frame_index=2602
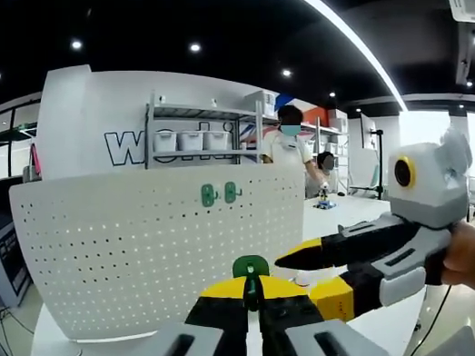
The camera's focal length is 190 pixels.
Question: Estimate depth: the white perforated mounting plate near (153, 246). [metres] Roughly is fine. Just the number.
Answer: 0.3

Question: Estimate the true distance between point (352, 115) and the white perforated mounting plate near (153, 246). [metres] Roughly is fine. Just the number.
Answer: 6.0

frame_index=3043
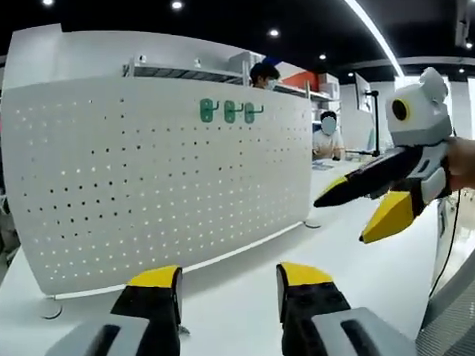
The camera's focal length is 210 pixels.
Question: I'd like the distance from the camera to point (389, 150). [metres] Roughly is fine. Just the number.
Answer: 0.2

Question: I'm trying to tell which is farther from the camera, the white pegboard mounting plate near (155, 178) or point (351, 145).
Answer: point (351, 145)

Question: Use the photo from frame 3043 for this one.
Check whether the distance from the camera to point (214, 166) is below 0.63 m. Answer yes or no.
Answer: yes

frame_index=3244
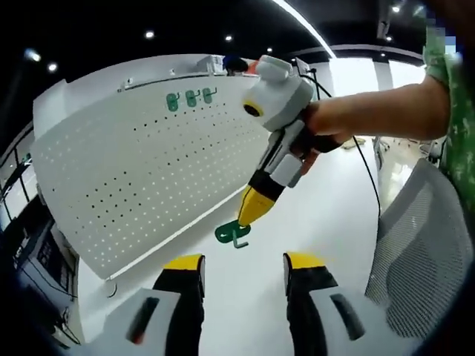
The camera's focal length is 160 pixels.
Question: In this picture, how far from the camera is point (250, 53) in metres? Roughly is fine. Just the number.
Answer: 3.2

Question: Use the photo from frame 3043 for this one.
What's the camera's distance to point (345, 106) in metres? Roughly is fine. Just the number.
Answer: 5.0

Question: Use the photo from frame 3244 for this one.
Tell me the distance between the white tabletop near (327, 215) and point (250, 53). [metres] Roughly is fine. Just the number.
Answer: 4.6

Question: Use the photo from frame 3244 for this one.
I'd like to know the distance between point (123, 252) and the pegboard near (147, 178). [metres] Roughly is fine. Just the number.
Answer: 0.2

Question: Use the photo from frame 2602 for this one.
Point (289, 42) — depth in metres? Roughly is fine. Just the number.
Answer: 2.3

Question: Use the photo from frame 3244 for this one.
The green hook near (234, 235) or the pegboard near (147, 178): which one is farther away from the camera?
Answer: pegboard

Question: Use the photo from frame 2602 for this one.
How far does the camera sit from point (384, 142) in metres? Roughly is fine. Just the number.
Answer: 4.3

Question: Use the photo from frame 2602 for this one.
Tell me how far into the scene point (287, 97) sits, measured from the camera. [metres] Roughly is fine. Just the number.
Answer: 3.8

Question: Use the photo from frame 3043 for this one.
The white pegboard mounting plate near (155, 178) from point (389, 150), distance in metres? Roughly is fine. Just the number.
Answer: 0.3

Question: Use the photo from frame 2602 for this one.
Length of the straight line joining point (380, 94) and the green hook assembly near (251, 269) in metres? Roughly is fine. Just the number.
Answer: 5.4

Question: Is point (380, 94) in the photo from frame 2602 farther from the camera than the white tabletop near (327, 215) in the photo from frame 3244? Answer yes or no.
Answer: yes

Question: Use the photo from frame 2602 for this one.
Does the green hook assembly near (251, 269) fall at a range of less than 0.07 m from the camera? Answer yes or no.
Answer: no

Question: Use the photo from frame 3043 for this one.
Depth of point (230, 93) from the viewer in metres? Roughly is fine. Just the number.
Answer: 0.4

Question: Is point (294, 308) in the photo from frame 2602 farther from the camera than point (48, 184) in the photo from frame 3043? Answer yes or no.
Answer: no

